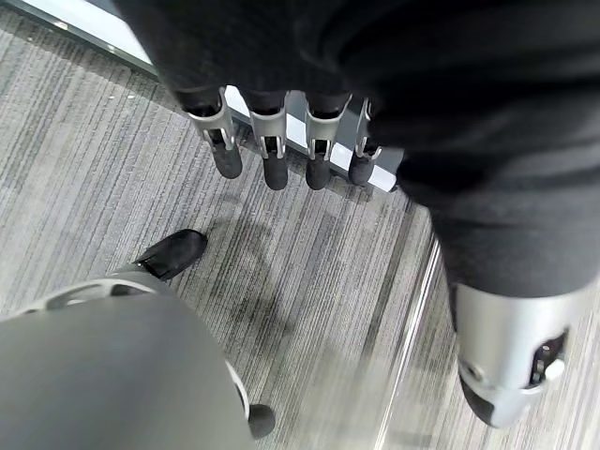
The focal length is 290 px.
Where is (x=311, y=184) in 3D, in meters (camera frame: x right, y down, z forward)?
(0.004, -0.041, 0.208)

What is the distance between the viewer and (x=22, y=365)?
4.96 inches

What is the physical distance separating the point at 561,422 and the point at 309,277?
0.853 metres

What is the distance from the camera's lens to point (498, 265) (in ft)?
0.206

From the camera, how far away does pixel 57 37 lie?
47.0cm

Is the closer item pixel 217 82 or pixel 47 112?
pixel 217 82

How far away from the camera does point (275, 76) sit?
0.241 ft

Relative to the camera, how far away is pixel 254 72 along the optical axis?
0.240ft

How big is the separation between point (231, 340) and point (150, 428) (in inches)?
18.98

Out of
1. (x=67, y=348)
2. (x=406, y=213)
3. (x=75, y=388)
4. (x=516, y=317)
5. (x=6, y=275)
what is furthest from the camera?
(x=406, y=213)

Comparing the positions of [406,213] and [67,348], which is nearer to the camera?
[67,348]

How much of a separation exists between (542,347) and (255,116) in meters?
0.138

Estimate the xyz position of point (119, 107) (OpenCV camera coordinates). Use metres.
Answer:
(-0.318, -0.229, 0.500)

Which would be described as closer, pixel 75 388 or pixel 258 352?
pixel 75 388

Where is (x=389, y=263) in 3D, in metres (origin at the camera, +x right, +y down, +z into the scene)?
(0.187, 0.050, 0.663)

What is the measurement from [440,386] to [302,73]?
801mm

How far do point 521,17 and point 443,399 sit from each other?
83.2 centimetres

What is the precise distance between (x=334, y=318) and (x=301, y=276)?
0.390 feet

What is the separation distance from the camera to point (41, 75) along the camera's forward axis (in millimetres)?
468

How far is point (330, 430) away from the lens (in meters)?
0.636

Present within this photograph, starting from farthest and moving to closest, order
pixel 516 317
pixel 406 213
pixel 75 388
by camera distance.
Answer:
pixel 406 213 → pixel 75 388 → pixel 516 317

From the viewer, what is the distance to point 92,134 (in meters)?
0.492

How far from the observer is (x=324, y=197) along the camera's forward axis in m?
0.615
